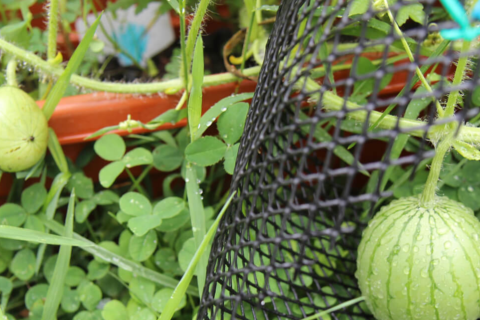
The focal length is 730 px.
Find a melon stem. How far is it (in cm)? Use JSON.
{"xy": [435, 172], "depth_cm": 33.4}
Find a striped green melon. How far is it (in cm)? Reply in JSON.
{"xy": [426, 268], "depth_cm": 32.6}
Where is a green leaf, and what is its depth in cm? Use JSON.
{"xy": [178, 291], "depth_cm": 32.2}
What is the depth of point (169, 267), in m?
0.40
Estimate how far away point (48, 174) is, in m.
0.42
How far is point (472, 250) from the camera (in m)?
0.33
